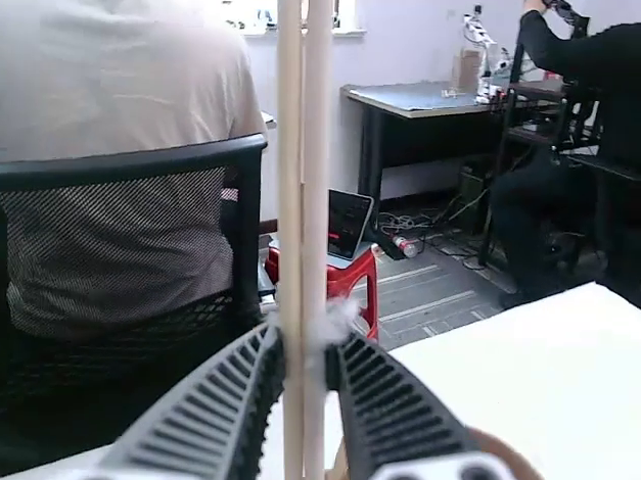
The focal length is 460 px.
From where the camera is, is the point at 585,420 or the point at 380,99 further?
the point at 380,99

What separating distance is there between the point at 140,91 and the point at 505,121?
179.7cm

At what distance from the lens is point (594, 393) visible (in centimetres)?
48.8

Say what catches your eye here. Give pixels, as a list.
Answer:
- black mesh chair [125, 199]

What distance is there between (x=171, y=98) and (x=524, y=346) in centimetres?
55.5

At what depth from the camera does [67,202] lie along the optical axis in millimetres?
553

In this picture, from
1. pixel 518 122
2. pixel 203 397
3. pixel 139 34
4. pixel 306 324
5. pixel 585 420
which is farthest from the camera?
pixel 518 122

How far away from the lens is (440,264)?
2292 mm

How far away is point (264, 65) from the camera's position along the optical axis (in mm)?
2119

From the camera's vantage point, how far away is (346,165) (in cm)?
251.5

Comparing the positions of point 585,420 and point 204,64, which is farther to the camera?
point 204,64

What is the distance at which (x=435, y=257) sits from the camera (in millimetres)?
2343

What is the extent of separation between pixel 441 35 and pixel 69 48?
7.710 ft

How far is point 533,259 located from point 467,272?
373mm

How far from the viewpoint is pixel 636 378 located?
0.51 metres

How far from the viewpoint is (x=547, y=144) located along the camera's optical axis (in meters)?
1.84

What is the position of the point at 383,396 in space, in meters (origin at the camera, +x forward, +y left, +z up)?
(0.099, -0.014, -0.034)

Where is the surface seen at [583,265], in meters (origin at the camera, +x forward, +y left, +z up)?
(2.198, -1.244, -0.119)
